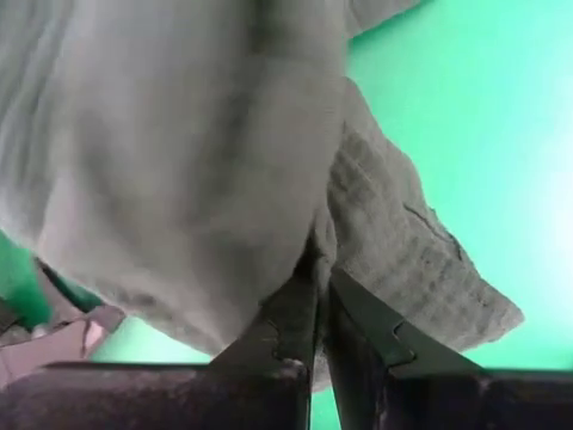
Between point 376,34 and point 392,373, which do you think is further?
point 376,34

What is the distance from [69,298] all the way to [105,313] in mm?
21

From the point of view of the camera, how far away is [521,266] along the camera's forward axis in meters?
0.21

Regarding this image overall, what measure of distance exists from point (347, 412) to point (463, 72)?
175 mm

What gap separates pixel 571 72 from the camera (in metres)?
0.19

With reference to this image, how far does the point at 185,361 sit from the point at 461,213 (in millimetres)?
164

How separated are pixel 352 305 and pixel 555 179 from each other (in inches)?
6.98

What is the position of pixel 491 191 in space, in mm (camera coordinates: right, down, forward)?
(105, -12, 201)

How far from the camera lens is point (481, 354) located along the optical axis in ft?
0.70

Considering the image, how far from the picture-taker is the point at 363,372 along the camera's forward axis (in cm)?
6.6

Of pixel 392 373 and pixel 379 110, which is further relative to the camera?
pixel 379 110

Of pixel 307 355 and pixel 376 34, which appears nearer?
pixel 307 355

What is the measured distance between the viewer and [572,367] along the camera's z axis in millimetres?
217

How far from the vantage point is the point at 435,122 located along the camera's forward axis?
0.20 meters

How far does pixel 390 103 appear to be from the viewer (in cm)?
19.3

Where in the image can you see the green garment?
(321, 244)

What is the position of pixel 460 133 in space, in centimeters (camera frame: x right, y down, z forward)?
(8.7, -4.1, 19.6)

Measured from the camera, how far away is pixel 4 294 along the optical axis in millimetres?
191
